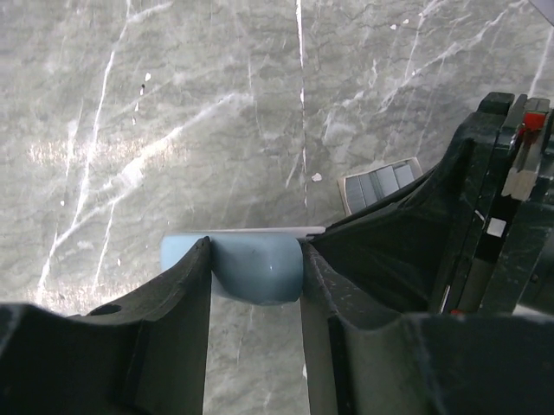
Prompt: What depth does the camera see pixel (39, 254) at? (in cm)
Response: 20.9 cm.

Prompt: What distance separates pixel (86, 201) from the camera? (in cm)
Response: 21.2 cm.

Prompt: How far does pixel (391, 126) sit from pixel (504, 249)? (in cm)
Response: 15.1 cm.

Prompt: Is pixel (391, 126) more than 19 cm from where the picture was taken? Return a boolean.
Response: True

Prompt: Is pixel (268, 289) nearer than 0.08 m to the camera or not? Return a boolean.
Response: False

